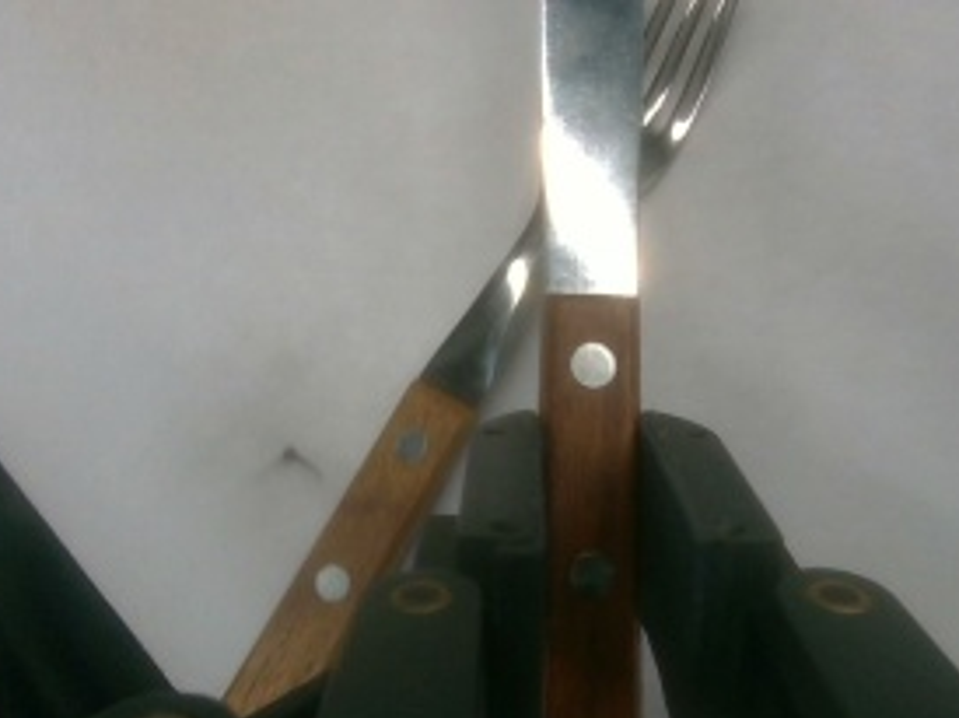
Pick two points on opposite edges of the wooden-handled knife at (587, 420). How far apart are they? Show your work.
Actual size ≈ 1.1 cm
Opposite edges: (545, 420), (636, 420)
Apparent size = 636 - 545 = 91 px
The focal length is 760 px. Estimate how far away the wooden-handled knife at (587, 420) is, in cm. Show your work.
Depth = focal length × actual size / apparent size = 760 × 1.1 / 91 = 9.2 cm
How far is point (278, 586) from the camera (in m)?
0.14
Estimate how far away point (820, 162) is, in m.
0.14
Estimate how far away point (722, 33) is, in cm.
14.8
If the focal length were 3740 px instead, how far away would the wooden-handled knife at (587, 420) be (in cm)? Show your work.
Depth = focal length × actual size / apparent size = 3740 × 1.1 / 91 = 45.2 cm
